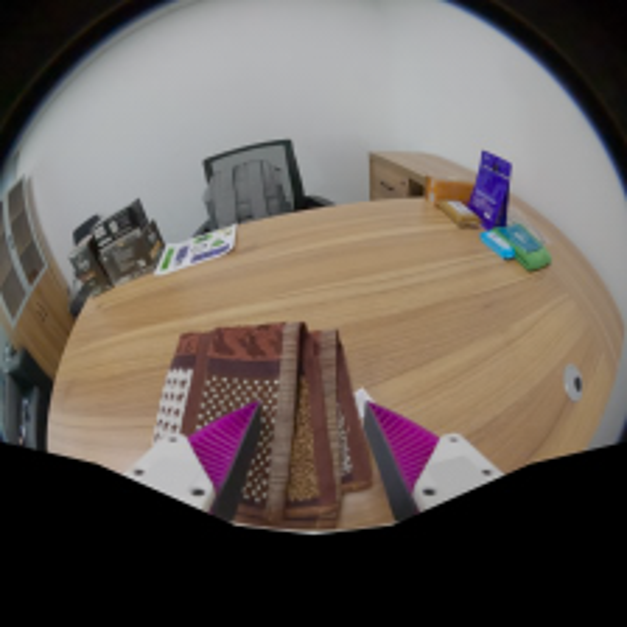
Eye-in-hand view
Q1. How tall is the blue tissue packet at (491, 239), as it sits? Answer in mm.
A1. 22

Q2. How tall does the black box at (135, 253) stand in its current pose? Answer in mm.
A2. 93

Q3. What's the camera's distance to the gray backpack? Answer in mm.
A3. 840

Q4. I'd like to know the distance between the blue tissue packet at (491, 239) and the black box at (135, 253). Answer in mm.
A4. 761

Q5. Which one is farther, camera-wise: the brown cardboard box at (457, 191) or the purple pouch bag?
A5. brown cardboard box

